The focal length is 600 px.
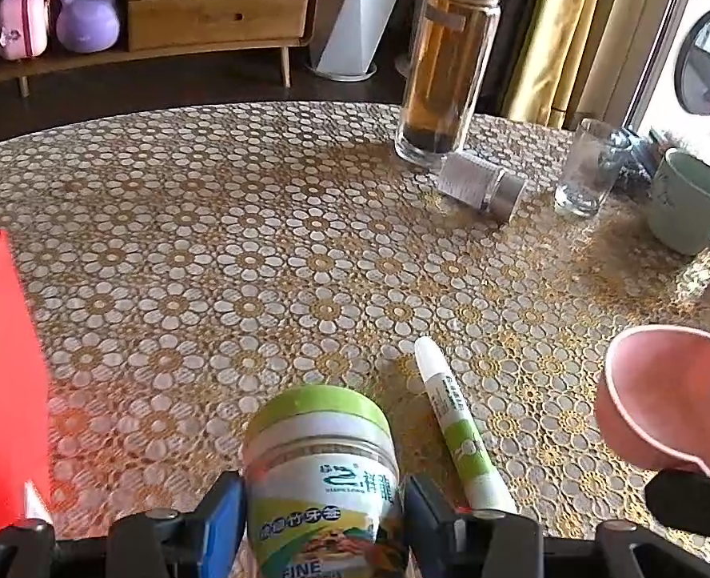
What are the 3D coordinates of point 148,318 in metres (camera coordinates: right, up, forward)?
(-0.129, -0.017, 0.359)

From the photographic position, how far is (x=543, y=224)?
51.1cm

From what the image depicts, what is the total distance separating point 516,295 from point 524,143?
0.261 meters

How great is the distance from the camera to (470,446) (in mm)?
306

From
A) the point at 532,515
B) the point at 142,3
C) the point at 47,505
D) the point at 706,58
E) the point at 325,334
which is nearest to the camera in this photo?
the point at 47,505

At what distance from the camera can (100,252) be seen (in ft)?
1.298

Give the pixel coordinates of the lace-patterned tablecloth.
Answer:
(210, 226)

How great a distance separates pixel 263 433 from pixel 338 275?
0.265 m

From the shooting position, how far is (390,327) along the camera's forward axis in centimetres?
38.7

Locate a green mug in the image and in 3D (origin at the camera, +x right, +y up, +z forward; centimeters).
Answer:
(692, 202), at (30.7, 8.4, 48.0)

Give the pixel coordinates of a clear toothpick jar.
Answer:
[332,514]

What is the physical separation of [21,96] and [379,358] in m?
1.664

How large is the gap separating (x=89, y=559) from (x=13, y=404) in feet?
0.549

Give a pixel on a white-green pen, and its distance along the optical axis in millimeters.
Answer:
[464, 430], 312 millimeters

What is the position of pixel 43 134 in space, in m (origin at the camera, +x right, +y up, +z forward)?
(-0.293, 0.153, 0.503)

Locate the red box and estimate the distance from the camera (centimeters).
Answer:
(6,370), 22.0 centimeters

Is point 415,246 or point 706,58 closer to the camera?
point 415,246

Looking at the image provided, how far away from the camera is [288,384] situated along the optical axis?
0.338 meters

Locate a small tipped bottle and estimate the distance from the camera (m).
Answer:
(480, 186), 0.480 m

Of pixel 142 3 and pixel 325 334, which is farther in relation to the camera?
pixel 142 3

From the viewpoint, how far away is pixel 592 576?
8.6 cm

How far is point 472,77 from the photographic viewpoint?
0.489 meters

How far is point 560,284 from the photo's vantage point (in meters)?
0.452
